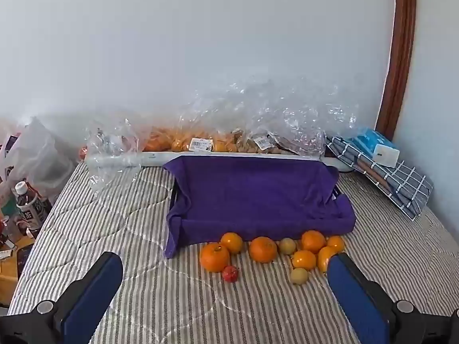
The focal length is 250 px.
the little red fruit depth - 320 millimeters
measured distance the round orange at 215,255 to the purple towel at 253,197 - 181 millimeters
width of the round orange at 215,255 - 42 millimeters
